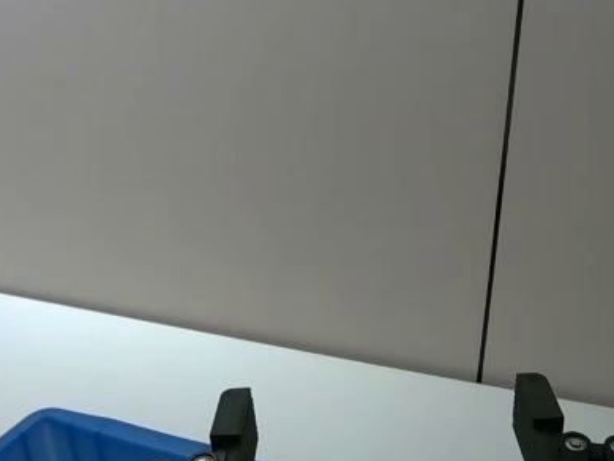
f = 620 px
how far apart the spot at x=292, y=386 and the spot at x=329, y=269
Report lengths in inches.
Best guess: 4.4 in.
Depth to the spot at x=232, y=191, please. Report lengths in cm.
Looks like 59.2 cm.
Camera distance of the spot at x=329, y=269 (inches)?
That's 22.8 in.
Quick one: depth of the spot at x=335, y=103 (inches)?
Depth: 20.5 in.
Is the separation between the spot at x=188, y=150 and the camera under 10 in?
No.
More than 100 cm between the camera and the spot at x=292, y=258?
No.
